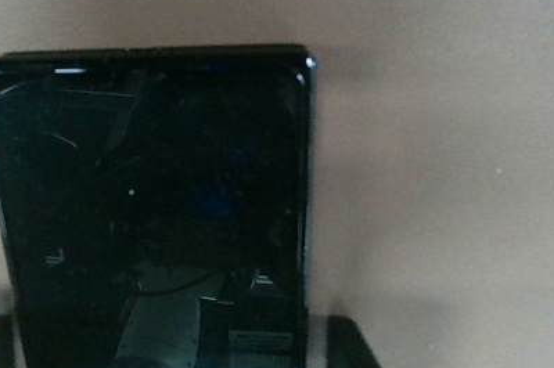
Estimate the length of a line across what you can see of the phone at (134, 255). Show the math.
Actual span ≈ 7.1 cm
Edge pixels: (6, 255), (305, 255)
Apparent span = 305 - 6 = 299 px
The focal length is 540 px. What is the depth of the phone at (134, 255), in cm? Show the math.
Distance from the camera = focal length × actual span / apparent span = 540 × 7.1 / 299 = 12.8 cm
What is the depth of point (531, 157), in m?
0.124
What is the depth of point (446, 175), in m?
0.126
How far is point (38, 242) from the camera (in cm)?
12.5
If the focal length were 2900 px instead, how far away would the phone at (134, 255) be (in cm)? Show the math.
Distance from the camera = focal length × actual span / apparent span = 2900 × 7.1 / 299 = 68.9 cm
